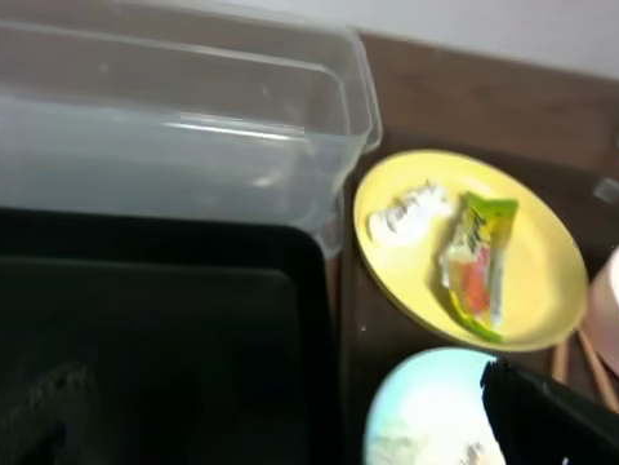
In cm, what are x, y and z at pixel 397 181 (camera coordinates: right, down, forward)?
(7.4, -4.3, 35.8)

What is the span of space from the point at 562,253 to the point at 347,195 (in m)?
0.178

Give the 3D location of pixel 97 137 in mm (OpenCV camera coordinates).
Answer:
(-120, -54, 230)

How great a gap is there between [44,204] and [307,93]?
21.9cm

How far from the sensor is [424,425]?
0.250m

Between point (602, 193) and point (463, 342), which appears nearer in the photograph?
point (463, 342)

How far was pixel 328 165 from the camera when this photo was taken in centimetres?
25.2

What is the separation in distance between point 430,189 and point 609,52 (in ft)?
1.393

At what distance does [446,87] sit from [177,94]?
317mm

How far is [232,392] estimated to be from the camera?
0.239 metres

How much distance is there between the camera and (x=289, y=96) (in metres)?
0.355

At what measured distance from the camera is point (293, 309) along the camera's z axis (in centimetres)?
28.0

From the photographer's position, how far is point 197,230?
26.4 cm

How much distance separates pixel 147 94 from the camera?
35.5 cm

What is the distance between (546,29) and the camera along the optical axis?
21.65 inches

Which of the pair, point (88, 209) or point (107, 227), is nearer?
point (107, 227)

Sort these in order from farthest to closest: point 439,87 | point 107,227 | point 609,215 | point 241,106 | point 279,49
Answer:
1. point 439,87
2. point 609,215
3. point 241,106
4. point 279,49
5. point 107,227

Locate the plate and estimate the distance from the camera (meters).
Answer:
(529, 304), 0.323 meters
